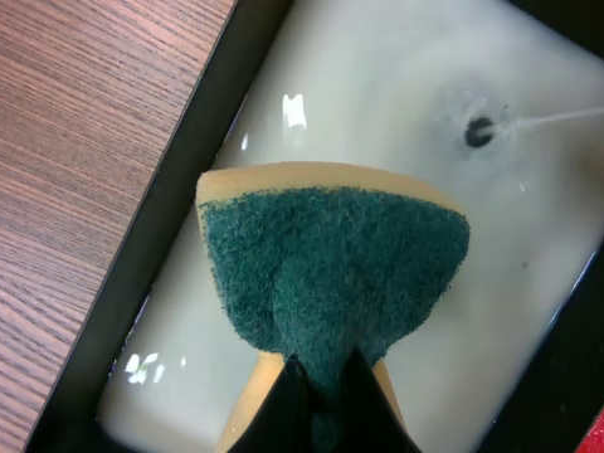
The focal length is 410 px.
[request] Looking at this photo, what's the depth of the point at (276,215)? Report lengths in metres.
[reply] About 0.085 metres
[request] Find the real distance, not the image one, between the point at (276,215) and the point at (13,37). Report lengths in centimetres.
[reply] About 16.7 centimetres
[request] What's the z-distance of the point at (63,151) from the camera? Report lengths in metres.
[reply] About 0.183 metres
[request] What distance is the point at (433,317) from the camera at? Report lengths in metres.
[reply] About 0.186 metres
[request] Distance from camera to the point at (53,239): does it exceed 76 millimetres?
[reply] Yes
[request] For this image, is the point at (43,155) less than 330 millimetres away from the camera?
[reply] Yes
